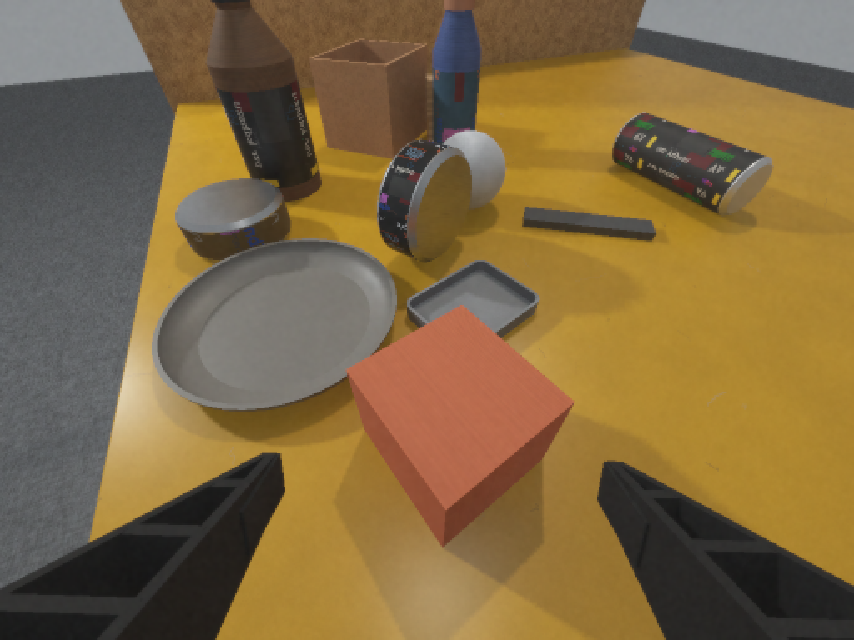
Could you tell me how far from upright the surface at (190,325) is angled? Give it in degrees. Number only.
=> 64
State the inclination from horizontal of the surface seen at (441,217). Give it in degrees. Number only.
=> 90
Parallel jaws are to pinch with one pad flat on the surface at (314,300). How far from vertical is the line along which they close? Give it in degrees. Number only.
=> 0
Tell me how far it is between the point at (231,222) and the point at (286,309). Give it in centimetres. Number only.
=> 9
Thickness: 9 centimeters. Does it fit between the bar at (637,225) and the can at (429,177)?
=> no
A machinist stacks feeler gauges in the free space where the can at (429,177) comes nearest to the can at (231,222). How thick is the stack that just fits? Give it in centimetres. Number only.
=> 10
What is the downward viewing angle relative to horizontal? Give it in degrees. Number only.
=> 47
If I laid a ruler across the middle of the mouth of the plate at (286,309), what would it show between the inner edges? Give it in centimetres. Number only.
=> 15
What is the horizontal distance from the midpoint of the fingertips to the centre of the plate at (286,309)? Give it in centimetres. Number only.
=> 17
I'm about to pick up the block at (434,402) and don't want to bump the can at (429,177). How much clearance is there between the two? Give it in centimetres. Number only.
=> 9
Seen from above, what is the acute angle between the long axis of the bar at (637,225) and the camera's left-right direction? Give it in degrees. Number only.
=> 13
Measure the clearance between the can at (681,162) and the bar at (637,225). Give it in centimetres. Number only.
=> 6
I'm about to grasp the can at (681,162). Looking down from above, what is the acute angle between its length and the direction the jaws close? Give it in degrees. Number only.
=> 62
